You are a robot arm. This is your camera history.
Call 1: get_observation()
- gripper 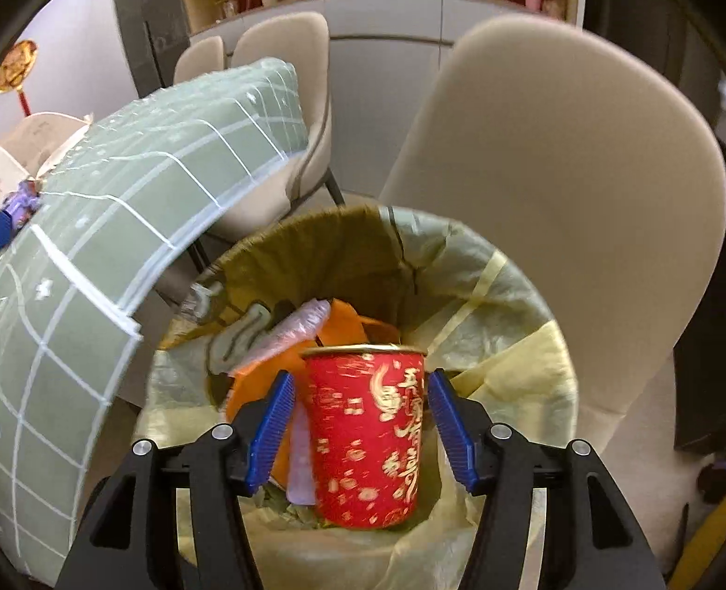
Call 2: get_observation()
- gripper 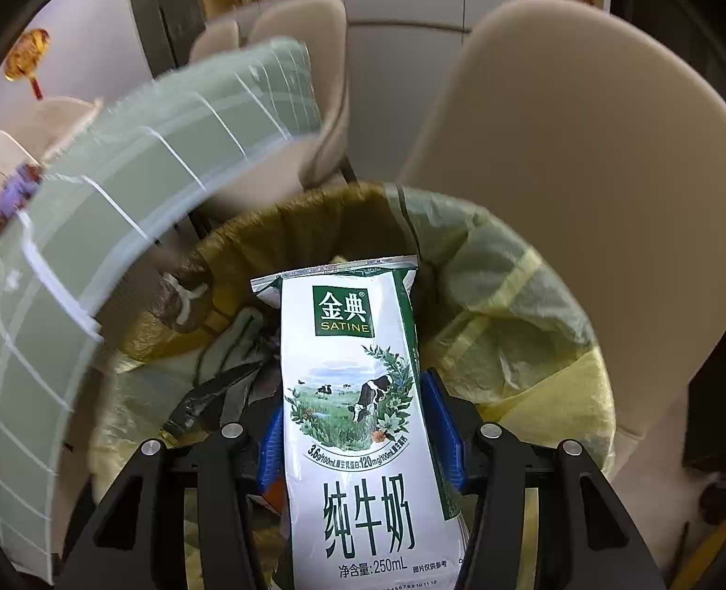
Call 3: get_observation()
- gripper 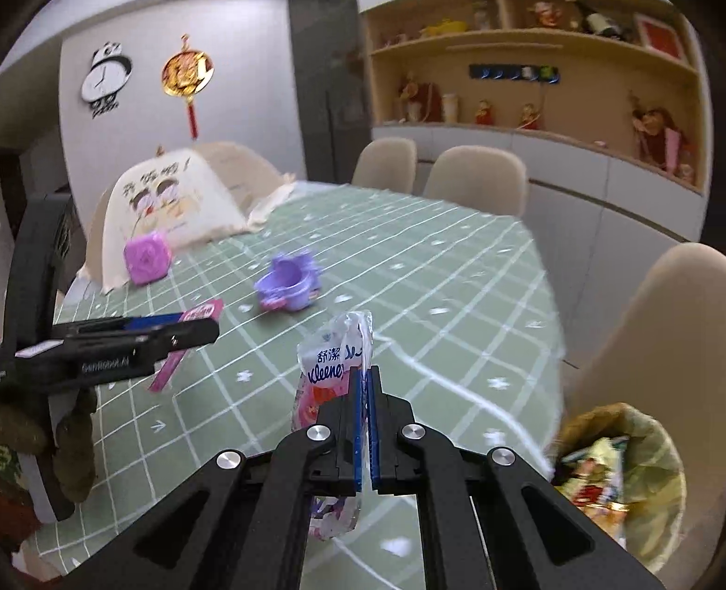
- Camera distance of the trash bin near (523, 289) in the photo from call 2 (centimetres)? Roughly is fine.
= 11
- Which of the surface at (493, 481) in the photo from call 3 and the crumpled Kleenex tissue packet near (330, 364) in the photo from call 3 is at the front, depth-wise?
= surface at (493, 481) in the photo from call 3
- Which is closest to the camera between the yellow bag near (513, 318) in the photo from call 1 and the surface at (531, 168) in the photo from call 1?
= yellow bag near (513, 318) in the photo from call 1
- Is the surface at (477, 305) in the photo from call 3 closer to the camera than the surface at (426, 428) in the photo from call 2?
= No.
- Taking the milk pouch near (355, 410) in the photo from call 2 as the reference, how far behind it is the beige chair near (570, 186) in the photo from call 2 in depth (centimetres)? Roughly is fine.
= 11
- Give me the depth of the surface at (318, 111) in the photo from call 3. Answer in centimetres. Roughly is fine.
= 176
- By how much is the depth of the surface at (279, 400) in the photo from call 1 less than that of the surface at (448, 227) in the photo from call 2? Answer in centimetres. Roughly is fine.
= 3
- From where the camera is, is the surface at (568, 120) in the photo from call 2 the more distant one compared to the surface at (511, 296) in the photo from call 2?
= Yes.
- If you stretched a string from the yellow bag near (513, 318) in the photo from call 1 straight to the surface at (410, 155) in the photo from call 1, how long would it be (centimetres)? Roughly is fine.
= 26
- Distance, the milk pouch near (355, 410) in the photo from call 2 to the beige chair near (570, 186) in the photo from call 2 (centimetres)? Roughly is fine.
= 26
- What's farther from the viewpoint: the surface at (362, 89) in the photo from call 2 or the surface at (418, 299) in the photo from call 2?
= surface at (362, 89) in the photo from call 2
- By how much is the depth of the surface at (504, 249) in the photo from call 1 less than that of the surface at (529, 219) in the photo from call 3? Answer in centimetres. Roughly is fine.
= 72
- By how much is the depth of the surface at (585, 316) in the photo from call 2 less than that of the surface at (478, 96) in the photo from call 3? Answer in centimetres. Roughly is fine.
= 106
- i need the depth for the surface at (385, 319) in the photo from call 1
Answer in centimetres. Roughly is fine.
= 21
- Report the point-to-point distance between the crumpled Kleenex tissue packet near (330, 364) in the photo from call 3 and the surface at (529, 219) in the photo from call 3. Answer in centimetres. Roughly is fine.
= 118
